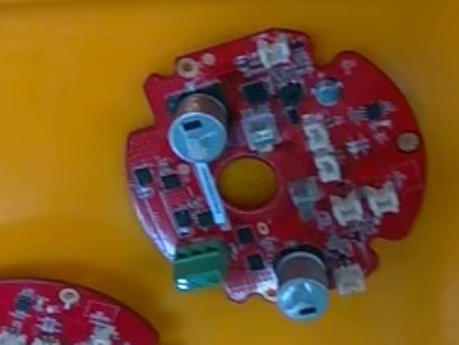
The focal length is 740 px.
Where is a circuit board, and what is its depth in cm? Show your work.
Location: (345, 154)
Opposite edges: (127, 172), (425, 156)
Span in the image = √((425 − 127)² + (172 − 156)²) = 298 px
Actual span ≈ 9.1 cm
Distance from the camera = focal length × actual span / span in the image = 740 × 9.1 / 298 = 22.6 cm
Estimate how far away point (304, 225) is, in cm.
23.3
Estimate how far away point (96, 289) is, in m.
0.250
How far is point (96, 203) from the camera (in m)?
0.238
